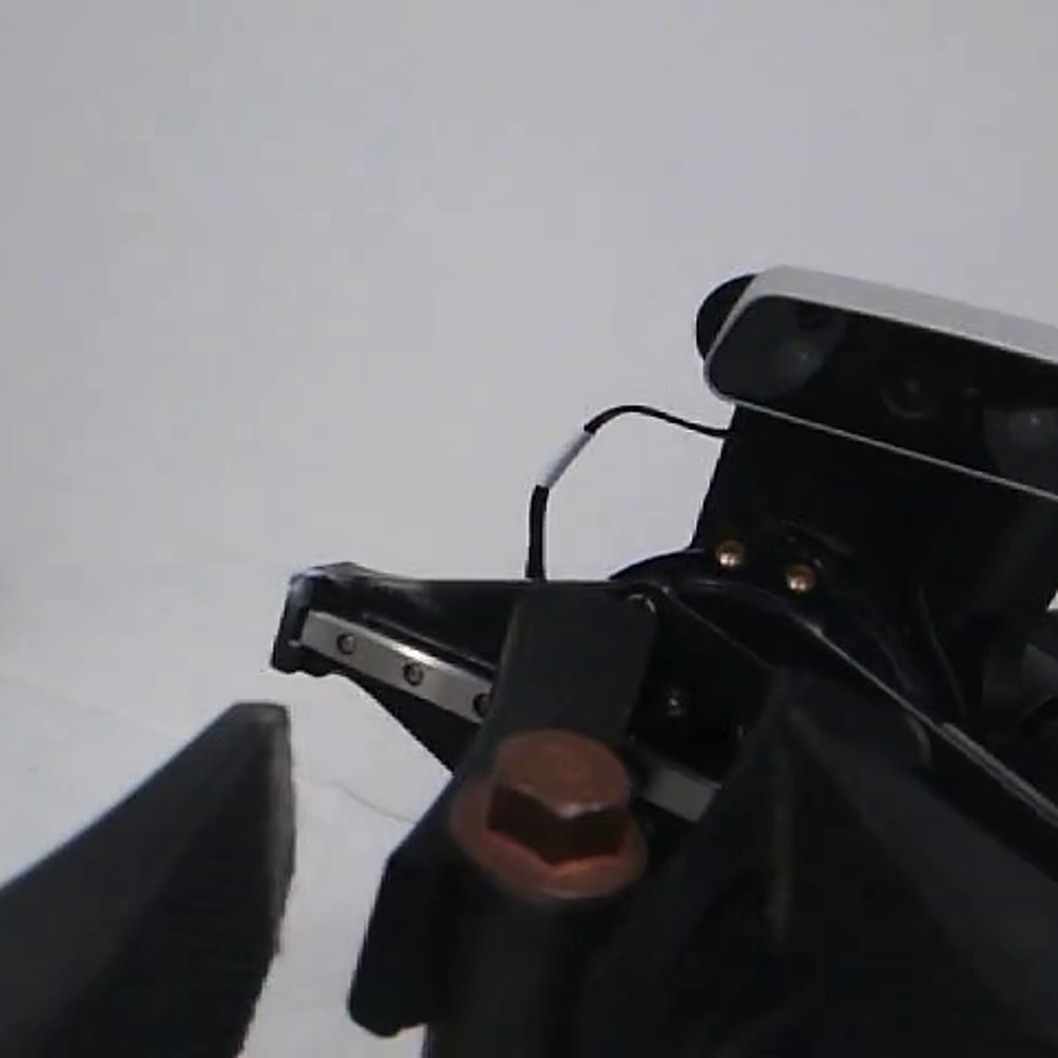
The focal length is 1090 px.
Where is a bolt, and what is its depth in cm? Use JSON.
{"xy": [558, 803], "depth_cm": 11.2}
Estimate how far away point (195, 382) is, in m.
0.654
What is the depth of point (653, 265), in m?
0.576
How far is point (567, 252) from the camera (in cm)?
58.1
